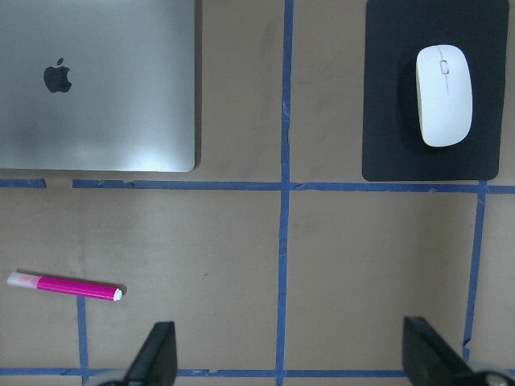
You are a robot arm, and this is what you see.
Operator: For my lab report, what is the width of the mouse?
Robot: 6.0 cm
